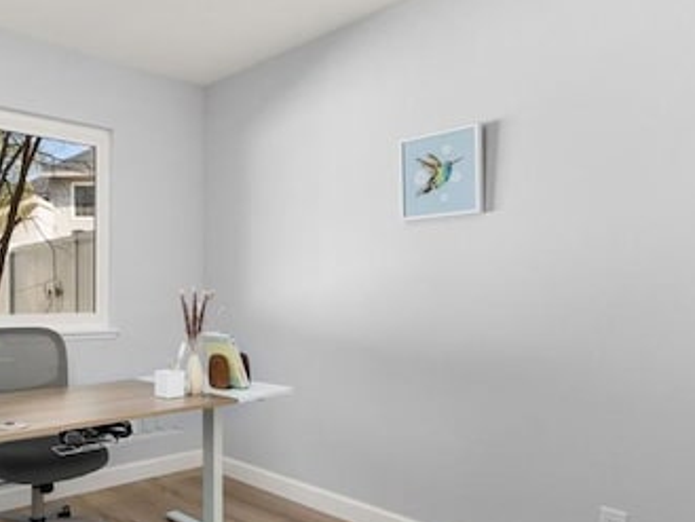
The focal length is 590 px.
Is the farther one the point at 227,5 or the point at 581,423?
the point at 227,5

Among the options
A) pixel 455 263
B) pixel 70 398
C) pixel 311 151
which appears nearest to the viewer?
pixel 70 398

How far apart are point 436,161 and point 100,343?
2097 mm

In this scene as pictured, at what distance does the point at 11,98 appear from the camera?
291 cm

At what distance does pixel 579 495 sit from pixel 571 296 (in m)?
0.74

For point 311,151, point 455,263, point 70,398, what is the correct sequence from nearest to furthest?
1. point 70,398
2. point 455,263
3. point 311,151

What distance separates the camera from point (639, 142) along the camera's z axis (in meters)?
2.36

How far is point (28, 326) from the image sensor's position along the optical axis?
2.83 m

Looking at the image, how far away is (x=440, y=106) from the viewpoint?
2850mm

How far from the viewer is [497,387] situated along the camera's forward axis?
8.62ft

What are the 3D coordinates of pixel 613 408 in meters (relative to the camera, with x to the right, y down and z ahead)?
(0.92, 0.54, 2.37)

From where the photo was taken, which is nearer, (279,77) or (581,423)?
(581,423)

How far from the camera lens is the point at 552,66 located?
2.56 meters

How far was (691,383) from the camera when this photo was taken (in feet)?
7.34

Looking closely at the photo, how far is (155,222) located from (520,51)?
2.21m

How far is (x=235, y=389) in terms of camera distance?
8.36ft

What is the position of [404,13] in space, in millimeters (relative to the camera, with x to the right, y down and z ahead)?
(230, -1162, 3004)

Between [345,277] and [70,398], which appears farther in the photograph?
[345,277]

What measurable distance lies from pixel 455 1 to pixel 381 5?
0.38 meters

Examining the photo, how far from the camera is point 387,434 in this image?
2936 millimetres

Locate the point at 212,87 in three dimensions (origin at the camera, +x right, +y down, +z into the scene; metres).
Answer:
(-0.92, -1.15, 3.93)

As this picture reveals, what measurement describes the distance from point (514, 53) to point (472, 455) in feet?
5.48

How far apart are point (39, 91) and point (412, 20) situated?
198cm
